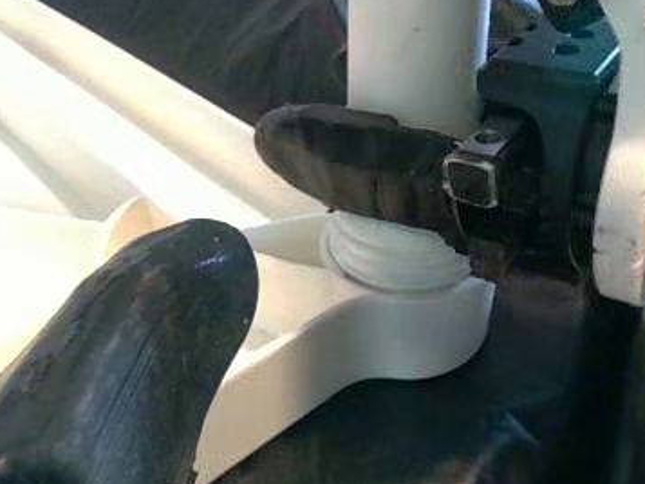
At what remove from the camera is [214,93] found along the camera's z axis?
0.36m

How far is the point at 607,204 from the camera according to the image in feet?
0.49

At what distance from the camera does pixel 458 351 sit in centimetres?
22.1

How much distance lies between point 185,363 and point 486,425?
14.7 centimetres

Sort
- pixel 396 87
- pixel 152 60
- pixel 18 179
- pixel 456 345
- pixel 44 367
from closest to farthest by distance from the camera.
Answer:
pixel 44 367
pixel 396 87
pixel 456 345
pixel 18 179
pixel 152 60

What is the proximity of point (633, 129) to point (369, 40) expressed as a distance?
69mm

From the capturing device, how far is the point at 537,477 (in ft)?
0.66

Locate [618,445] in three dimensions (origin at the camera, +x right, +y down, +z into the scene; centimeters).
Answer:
(8.8, 6.1, 21.2)

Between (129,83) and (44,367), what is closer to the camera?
(44,367)

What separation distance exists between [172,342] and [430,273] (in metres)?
0.13

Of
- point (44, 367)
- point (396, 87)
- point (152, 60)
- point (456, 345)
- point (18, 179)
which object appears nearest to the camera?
point (44, 367)

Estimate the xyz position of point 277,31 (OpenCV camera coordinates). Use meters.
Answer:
(-0.022, -0.107, 0.369)

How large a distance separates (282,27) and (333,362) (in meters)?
0.21

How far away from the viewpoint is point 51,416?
0.204ft

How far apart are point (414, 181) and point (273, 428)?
80 millimetres

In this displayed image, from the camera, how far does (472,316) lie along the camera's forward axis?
21.8cm

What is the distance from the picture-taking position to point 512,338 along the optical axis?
0.768ft

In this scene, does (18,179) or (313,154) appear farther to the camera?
(18,179)

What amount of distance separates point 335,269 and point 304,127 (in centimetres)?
4.8

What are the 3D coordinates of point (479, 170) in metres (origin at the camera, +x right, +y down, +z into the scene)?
(0.034, -0.015, 0.154)

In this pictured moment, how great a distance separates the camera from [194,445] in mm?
85

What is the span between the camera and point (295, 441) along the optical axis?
208 millimetres

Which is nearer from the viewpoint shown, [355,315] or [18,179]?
[355,315]
